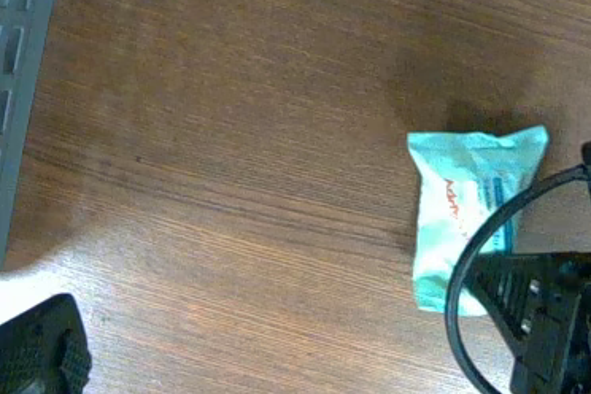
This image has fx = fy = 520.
Looking down the gripper's axis, the fingertips are behind the unscanned teal wipes packet seen at (475, 166) by 200 mm.
The left-right offset of the unscanned teal wipes packet seen at (475, 166) with respect to the end effector is 80 mm to the right.
